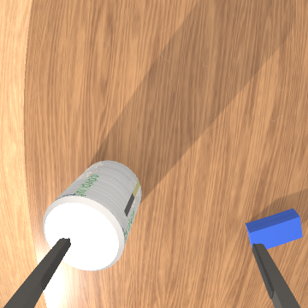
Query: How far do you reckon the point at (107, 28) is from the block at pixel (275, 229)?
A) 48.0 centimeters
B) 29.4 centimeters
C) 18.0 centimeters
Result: B
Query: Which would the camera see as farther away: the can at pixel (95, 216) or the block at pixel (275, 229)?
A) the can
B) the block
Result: B
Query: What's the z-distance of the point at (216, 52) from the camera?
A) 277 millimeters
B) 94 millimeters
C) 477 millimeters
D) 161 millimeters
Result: A
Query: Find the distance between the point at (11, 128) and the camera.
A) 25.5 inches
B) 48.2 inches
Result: B
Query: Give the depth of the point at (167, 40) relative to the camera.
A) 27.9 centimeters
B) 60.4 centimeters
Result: A
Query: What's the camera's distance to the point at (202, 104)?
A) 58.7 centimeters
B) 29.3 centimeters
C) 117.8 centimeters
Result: B
